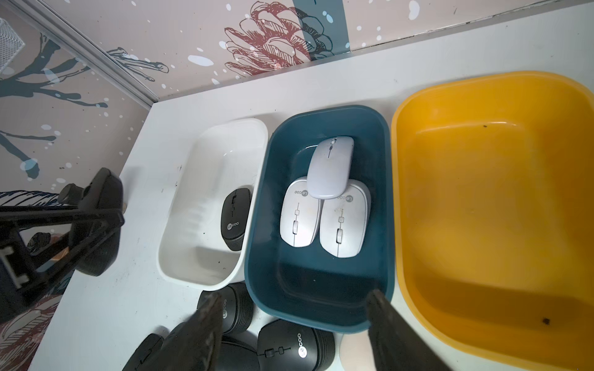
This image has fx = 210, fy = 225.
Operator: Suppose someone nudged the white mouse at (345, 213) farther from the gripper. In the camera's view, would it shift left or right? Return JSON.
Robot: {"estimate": "right"}
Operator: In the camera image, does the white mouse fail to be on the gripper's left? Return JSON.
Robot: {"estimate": "yes"}
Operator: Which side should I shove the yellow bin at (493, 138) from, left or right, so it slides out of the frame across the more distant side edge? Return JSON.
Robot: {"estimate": "right"}
